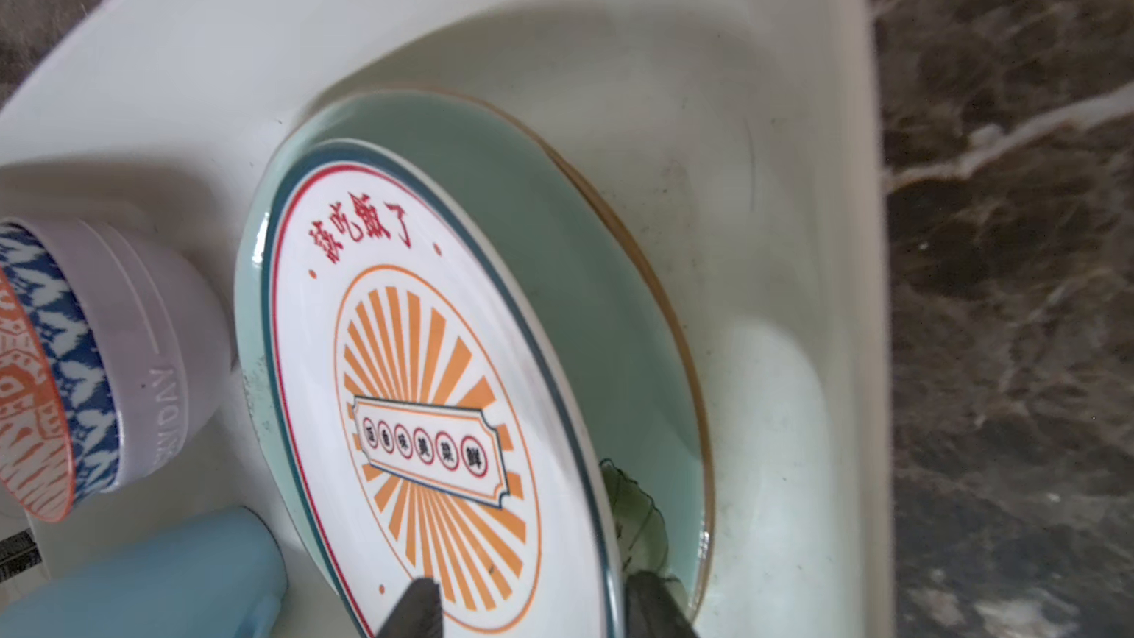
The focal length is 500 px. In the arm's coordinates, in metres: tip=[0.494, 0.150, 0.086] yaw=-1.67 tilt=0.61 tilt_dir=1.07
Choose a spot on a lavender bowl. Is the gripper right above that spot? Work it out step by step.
Lavender bowl: at (155, 342)
Going straight down, the gripper lands at: (573, 546)
Error right in the picture ≈ -0.185 m
Error up in the picture ≈ 0.017 m
Picture right, in the arm's axes = (cos(yaw), sin(yaw)) = (cos(-1.67), sin(-1.67)) = (-0.099, -0.995)
Picture up, in the arm's axes = (-sin(yaw), cos(yaw)) = (0.995, -0.099)
Move = error right * picture right + error up * picture up = -0.185 * (-0.099, -0.995) + 0.017 * (0.995, -0.099) = (0.035, 0.182) m
Target = tip + move = (0.494, 0.150) + (0.035, 0.182) = (0.529, 0.332) m
Distance to move = sqrt(0.035^2 + 0.182^2) = 0.185 m
Lined up (within 0.02 m)? 0.185 >= 0.02, so no
